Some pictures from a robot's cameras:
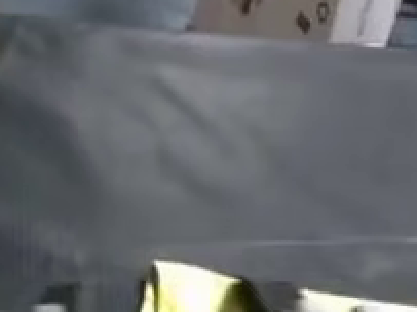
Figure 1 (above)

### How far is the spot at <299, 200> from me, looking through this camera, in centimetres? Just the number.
28.6

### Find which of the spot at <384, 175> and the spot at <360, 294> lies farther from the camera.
spot at <384, 175>

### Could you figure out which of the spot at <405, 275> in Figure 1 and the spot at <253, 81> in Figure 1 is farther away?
spot at <253, 81> in Figure 1

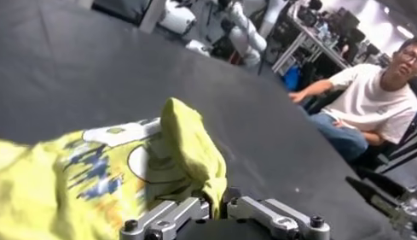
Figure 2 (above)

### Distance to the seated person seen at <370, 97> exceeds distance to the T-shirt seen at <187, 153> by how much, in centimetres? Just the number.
141.1

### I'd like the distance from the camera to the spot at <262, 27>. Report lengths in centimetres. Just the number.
194.7

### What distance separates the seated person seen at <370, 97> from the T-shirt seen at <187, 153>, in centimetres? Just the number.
172.2

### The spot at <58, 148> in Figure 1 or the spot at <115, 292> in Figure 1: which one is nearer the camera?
spot at <115, 292> in Figure 1

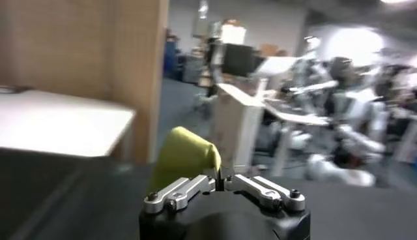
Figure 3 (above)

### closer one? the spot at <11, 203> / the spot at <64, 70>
spot at <11, 203>

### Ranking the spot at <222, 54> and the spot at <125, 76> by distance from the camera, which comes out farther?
spot at <222, 54>

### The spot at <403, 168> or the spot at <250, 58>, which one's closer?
spot at <250, 58>

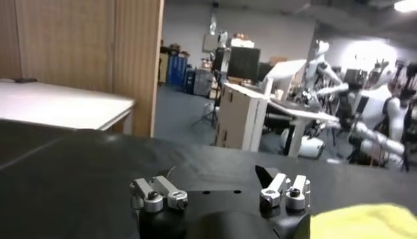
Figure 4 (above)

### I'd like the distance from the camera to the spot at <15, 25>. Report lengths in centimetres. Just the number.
120.8

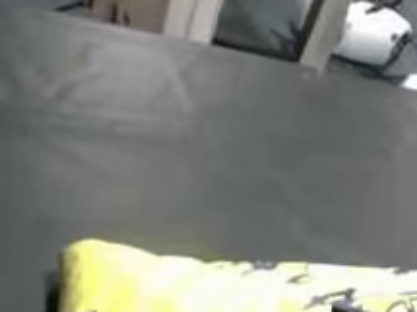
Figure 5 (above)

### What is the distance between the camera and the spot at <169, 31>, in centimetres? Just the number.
128.3

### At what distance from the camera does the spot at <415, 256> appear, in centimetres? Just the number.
44.4

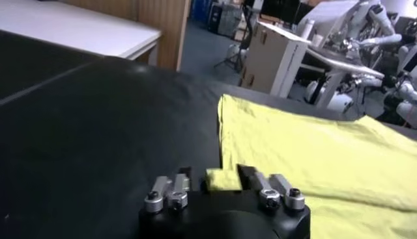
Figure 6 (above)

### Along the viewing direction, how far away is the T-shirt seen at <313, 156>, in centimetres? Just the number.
37.5

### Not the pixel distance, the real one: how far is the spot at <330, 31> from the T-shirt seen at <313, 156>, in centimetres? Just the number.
225.1

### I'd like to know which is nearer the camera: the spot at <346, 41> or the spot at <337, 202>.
spot at <337, 202>

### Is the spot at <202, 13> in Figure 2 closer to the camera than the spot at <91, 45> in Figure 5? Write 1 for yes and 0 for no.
0

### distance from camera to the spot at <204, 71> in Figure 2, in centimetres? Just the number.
59.6

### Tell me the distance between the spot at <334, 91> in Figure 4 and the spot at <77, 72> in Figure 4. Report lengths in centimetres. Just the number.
263.4

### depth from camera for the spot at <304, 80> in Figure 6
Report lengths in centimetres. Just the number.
384.1

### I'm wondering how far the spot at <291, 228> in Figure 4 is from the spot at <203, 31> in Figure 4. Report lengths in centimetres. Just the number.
736.7

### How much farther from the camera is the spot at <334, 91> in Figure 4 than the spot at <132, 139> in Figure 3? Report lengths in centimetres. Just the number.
138.7

